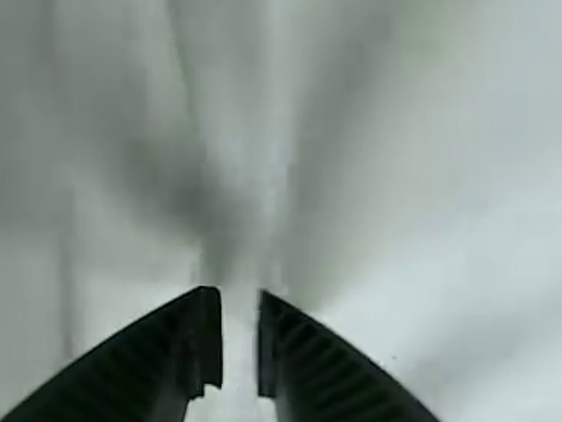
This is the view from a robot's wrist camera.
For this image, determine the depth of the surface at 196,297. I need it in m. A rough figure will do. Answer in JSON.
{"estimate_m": 0.13}

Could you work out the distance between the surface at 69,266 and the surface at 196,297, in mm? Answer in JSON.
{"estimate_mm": 31}

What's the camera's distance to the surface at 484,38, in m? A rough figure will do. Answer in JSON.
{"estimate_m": 0.12}

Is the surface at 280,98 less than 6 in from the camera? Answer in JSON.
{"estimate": true}

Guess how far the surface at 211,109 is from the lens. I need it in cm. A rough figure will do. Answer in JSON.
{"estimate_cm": 12}

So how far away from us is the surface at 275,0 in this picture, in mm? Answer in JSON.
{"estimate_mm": 117}

